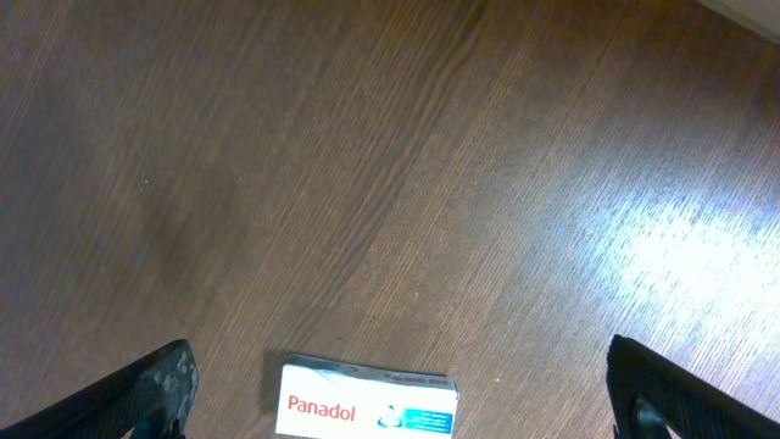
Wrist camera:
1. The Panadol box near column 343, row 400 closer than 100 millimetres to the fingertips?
No.
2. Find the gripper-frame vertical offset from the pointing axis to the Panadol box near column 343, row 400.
152 millimetres down.
